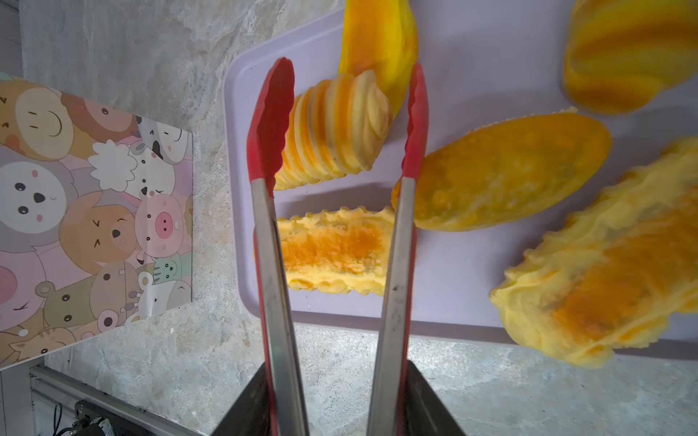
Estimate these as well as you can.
How far left or right of the fingertips is the tray @ x=491, y=75, in inches? Roughly is fine. Positive means right.
+5

What 3D move, in the hand's own frame, puts the fingertips on the ridged loaf @ x=332, y=132, in inches? Roughly is fine. Positive means right and down and forward.
+0, -3, +4

How far to go forward till I'm level with the tray @ x=491, y=75, in inches? Roughly is fine.
6

Looking at this wrist-camera photo, should the end effector go up or down to be pointed right at the tray @ x=491, y=75?
up

